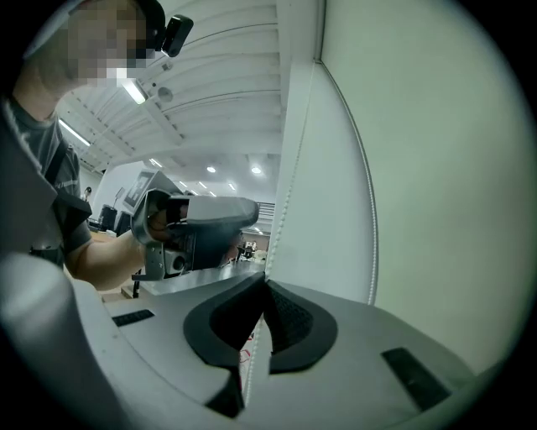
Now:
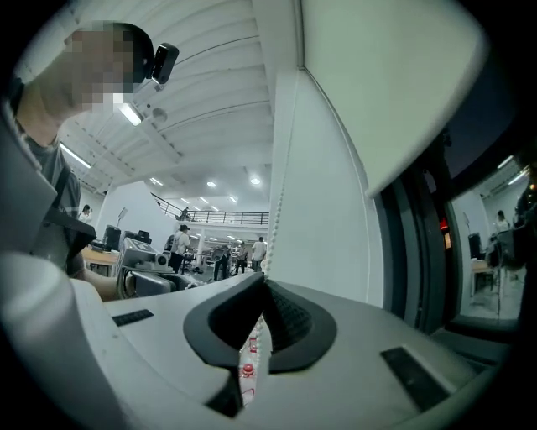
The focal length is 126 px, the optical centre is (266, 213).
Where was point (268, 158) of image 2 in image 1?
[273, 149]
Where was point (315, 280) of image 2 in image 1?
[313, 282]
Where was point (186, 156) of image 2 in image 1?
[189, 139]
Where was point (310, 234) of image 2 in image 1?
[312, 236]
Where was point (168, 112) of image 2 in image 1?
[174, 92]
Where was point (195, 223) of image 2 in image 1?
hidden
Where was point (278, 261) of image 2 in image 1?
[282, 261]
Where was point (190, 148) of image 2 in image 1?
[193, 131]
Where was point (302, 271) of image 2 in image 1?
[300, 272]
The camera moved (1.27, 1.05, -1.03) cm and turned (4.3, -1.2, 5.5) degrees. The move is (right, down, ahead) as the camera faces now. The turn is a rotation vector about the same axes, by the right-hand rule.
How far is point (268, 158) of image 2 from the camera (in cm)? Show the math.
Match in image 1: (273, 149)
Lens distortion: small
Corrected for the turn = (273, 149) rotated by (-4.3, 1.2, -5.5) degrees = (270, 160)
Shift in x = 270 − 268 = 2 px, too small to triangulate
Depth by eye ≈ 171.9 cm
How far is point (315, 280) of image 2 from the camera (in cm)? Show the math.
Match in image 1: (313, 282)
Lens distortion: too large to triangulate
Depth by eye ≈ 21.0 cm
